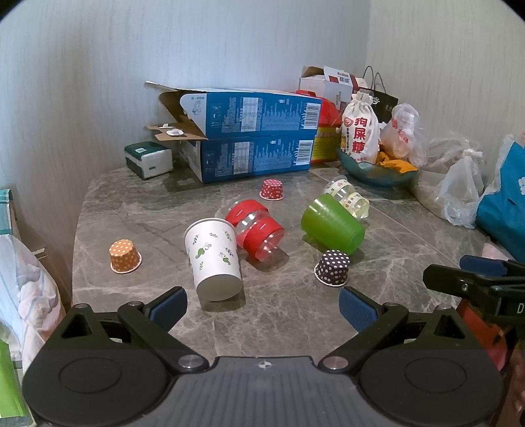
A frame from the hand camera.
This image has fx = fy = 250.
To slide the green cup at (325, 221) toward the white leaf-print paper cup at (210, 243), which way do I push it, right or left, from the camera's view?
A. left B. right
A
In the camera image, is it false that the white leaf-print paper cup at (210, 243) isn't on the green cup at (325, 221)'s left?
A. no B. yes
B
